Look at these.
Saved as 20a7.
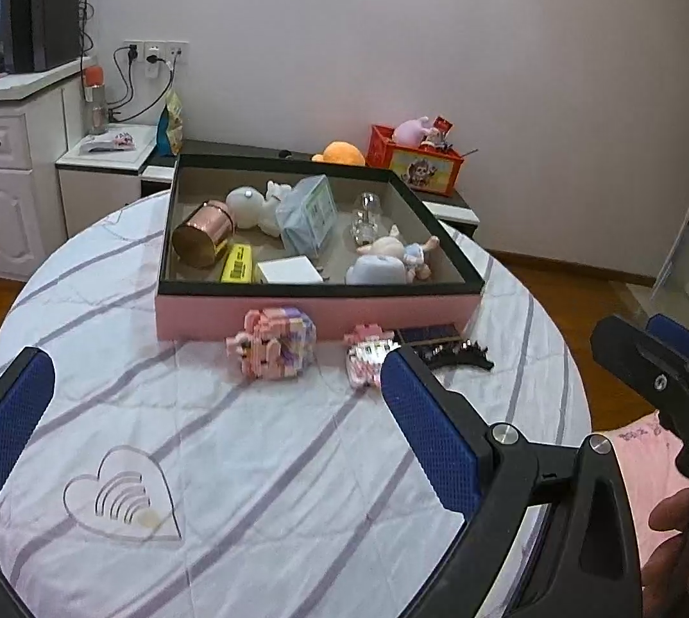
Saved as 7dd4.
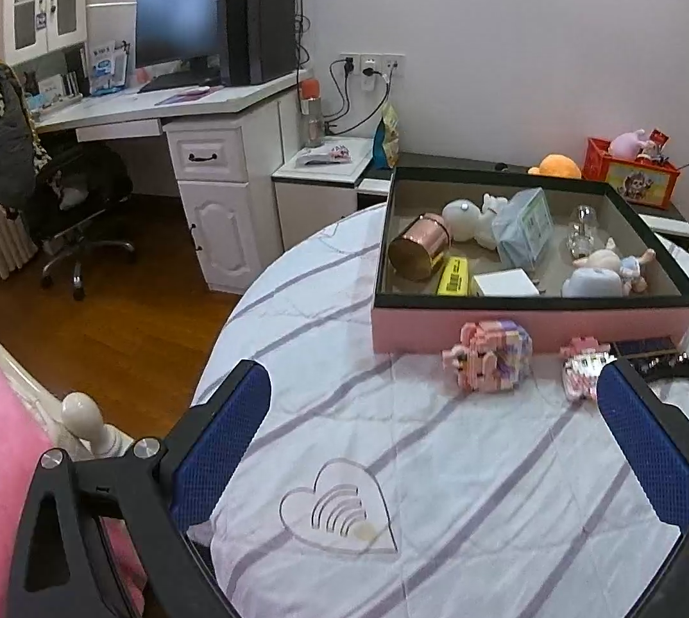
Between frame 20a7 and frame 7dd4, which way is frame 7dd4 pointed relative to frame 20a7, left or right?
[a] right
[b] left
[b] left
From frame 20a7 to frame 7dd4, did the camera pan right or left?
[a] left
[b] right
[a] left
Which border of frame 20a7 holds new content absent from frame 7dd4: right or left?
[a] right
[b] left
[a] right
